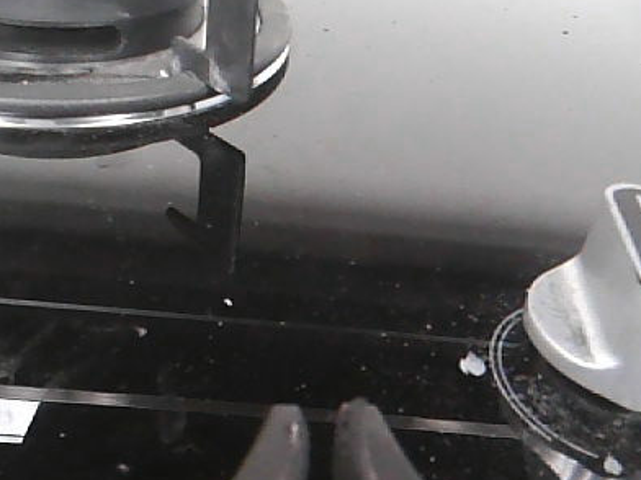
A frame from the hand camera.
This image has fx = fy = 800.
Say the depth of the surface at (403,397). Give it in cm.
17.7 centimetres.

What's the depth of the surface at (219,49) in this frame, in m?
0.259 metres.

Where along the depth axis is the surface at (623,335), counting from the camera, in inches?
6.4 inches.

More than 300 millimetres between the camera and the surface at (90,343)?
No.

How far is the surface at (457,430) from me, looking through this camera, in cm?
17.1 centimetres.

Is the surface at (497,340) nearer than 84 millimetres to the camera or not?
No.

